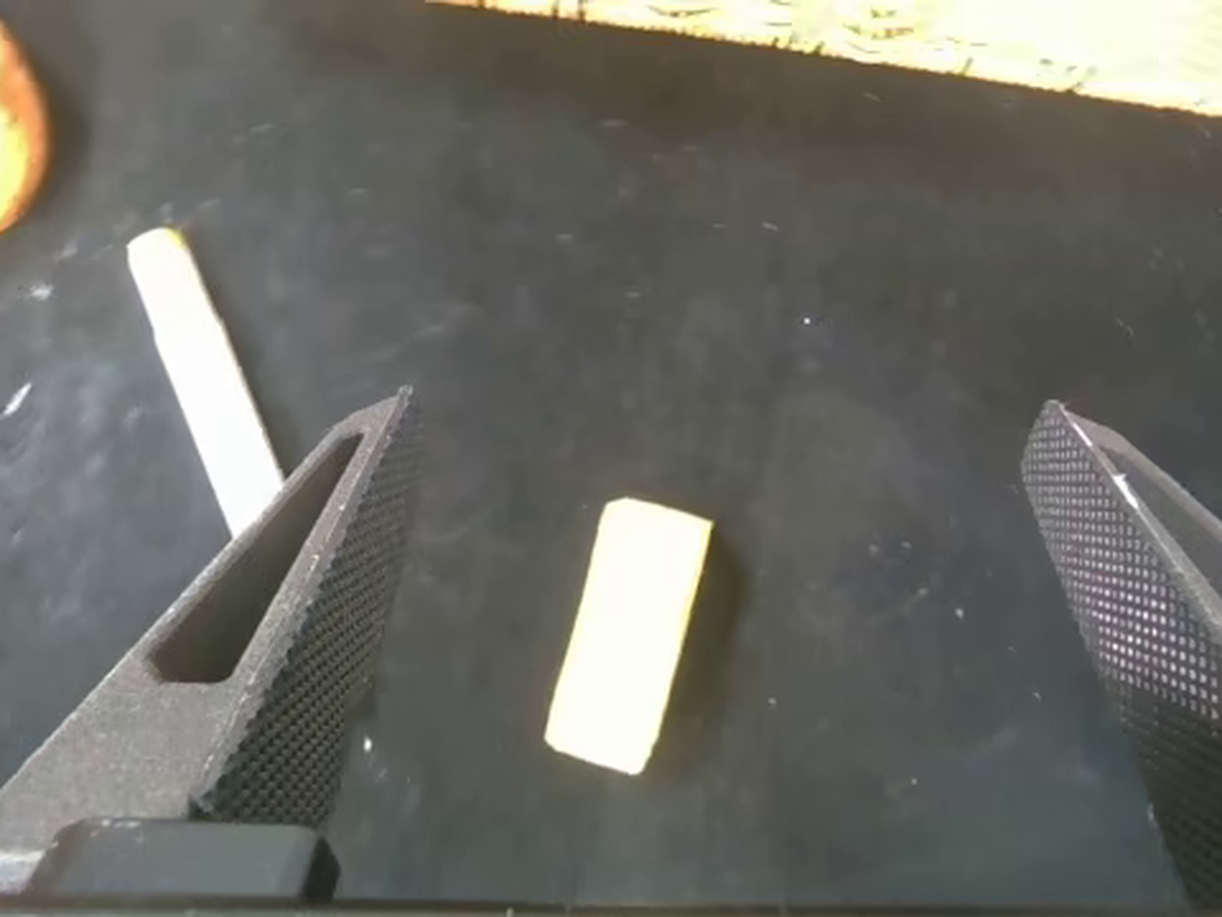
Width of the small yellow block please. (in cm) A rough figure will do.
3cm.
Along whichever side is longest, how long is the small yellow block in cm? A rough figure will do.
7cm.
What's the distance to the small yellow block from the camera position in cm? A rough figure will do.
21cm.
